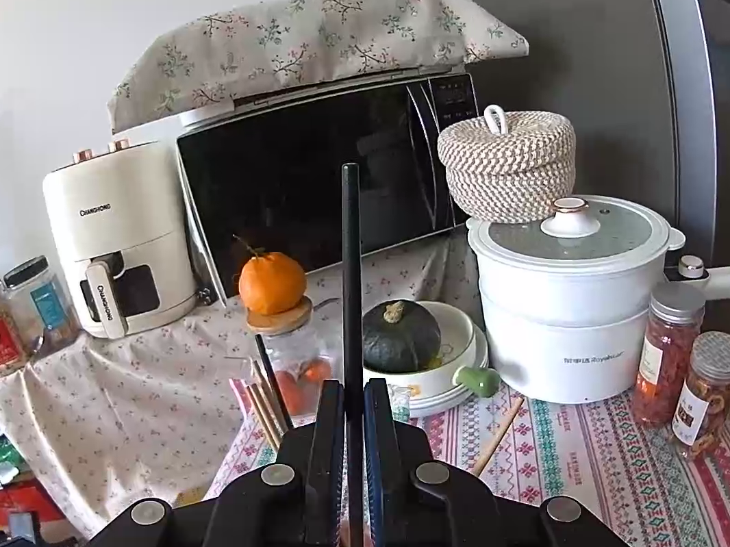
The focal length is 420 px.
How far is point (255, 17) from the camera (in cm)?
45.7
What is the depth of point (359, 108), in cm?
55.5
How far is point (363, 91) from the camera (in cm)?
54.6
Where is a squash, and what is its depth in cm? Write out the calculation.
Location: (400, 333)
Endpoints: (401, 300), (401, 373)
Size in the image = 373 - 300 = 73 px
Real size ≈ 8.1 cm
Distance from the camera = focal length × real size / size in the image = 420 × 8.1 / 73 = 46.6 cm
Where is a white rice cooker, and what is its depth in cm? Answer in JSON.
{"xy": [568, 283], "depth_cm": 34.6}
